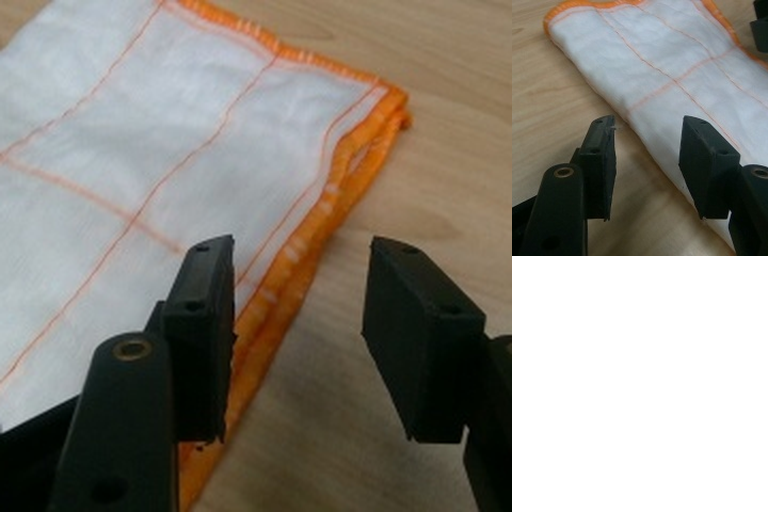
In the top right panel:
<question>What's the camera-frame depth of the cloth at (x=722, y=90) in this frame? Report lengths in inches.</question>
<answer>Roughly 6.0 inches.</answer>
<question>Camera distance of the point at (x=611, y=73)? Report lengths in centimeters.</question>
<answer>Depth: 13.6 centimeters.</answer>
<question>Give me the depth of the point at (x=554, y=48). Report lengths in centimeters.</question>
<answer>The camera is 16.0 centimeters from the point at (x=554, y=48).</answer>
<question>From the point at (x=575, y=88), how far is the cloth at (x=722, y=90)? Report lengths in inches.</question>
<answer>approx 3.7 inches</answer>
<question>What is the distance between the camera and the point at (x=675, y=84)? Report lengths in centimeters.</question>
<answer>It's roughly 14.0 centimeters from the lens.</answer>
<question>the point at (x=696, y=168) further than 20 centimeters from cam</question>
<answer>no</answer>
